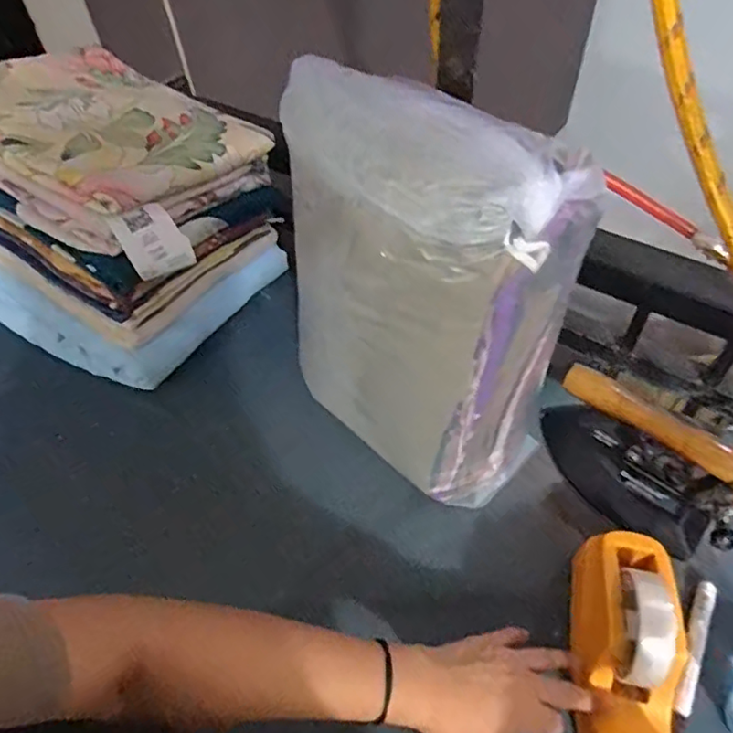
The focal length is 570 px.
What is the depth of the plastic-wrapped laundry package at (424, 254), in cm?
52.8
